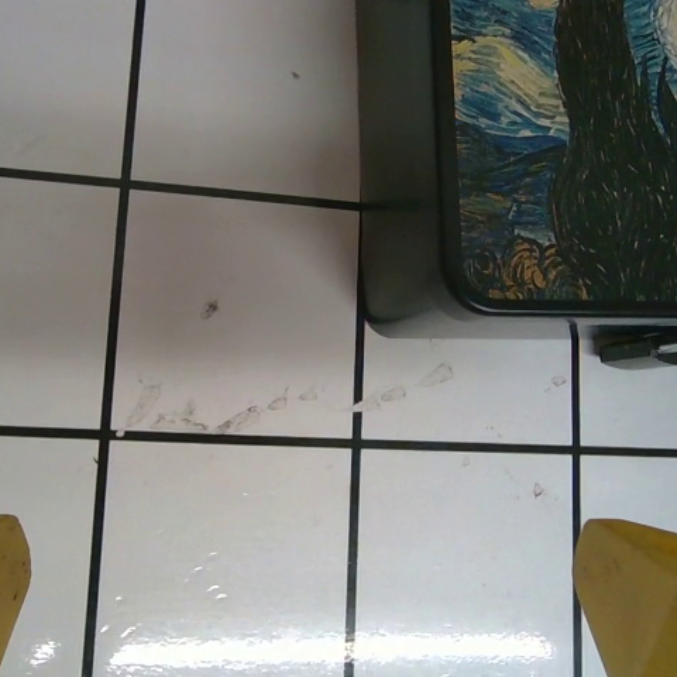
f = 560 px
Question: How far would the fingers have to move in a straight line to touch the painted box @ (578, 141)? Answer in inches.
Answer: Around 5.5in, I'd say.

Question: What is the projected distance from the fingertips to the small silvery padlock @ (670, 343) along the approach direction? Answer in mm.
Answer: That'd be 119mm.

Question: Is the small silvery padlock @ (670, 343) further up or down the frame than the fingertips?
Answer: In the frame, the small silvery padlock @ (670, 343) appears further up.

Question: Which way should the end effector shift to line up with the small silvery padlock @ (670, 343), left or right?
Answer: Right.

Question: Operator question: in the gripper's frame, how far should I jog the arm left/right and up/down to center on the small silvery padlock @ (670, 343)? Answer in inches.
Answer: The gripper should go 5.5in to the right and 0.8in down.

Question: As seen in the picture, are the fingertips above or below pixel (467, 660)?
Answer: The fingertips appear above pixel (467, 660) in the picture.

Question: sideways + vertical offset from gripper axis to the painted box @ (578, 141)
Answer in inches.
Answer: The in-plane displacement from the gripper axis to the painted box @ (578, 141) amounts to 3.2in to the right and 2.1in up.

